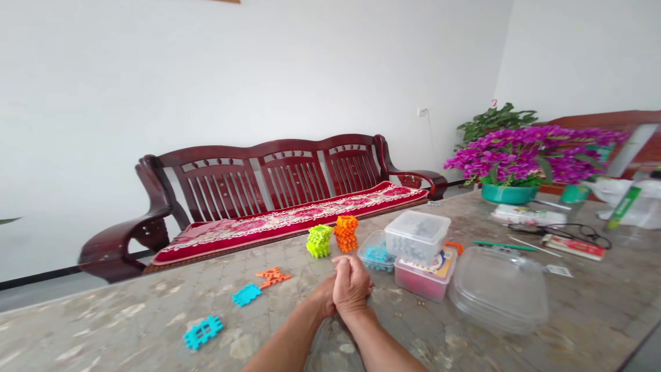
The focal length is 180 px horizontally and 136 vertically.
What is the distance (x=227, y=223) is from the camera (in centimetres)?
121.3

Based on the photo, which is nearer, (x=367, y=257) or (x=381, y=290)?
(x=381, y=290)

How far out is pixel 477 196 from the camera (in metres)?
0.846

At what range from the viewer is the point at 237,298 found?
0.412 metres

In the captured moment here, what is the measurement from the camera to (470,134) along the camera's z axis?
6.378 ft

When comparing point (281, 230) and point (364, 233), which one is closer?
point (364, 233)

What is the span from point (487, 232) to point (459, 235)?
9.8 centimetres

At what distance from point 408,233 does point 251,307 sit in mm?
393

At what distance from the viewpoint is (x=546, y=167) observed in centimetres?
51.9

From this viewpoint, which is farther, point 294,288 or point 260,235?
point 260,235

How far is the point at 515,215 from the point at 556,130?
363mm

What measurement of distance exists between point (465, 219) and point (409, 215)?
401 millimetres

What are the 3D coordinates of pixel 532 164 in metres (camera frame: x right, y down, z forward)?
(0.636, -0.090, 0.546)

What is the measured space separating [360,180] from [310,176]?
429 mm

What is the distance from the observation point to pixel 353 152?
1561 mm

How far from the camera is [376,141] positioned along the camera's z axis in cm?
157.2

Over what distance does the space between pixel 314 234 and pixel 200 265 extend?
0.374 meters

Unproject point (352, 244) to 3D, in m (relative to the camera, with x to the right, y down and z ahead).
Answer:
(0.068, 0.235, 0.547)

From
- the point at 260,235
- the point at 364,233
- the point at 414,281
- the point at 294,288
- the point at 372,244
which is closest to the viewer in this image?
the point at 414,281

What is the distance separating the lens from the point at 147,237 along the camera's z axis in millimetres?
943

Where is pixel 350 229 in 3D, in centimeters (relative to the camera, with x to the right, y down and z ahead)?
(5.9, 17.0, 53.1)

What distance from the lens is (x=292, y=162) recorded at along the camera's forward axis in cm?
142.1

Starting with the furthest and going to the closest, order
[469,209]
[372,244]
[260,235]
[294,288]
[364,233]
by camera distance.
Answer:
[260,235]
[469,209]
[364,233]
[372,244]
[294,288]
